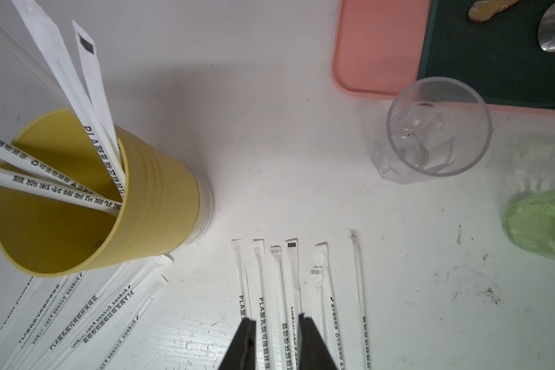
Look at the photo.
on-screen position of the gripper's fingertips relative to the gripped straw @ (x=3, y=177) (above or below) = Below.
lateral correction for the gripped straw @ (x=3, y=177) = Left.
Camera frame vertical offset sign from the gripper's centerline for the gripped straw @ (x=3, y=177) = Up.
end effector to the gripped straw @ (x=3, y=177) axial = 3.8 in.
